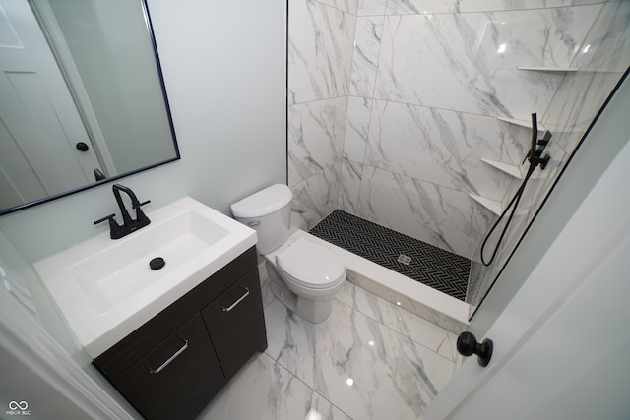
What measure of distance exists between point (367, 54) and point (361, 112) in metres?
0.43

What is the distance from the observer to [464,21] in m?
1.55

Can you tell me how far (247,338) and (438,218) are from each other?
177 cm

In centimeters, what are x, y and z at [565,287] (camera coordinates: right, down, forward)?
(34, 11, 34)

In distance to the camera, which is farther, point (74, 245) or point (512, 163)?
point (512, 163)

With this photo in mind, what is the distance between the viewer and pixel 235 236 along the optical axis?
1.01 meters

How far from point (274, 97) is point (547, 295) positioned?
153 centimetres

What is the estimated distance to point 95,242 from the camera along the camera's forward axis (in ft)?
3.15

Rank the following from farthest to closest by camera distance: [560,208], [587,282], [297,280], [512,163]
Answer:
[512,163] > [297,280] > [560,208] > [587,282]

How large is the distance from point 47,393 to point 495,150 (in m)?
2.23

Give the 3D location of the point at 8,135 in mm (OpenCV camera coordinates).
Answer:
(-899, -219, 729)

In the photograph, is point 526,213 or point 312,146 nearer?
point 526,213

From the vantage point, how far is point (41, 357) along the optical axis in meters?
0.31

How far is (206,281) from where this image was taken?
2.97 ft

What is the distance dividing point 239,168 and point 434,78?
1495mm

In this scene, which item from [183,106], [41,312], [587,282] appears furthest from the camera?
[183,106]

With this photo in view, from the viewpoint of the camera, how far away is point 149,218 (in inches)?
43.0

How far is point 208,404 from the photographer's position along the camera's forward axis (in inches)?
50.3

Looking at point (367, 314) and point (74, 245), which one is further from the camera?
point (367, 314)

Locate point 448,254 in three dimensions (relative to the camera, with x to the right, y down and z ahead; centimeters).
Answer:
(118, 39, 220)

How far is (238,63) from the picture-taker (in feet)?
4.14

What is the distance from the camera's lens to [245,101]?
1365 millimetres

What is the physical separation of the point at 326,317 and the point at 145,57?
1689 millimetres
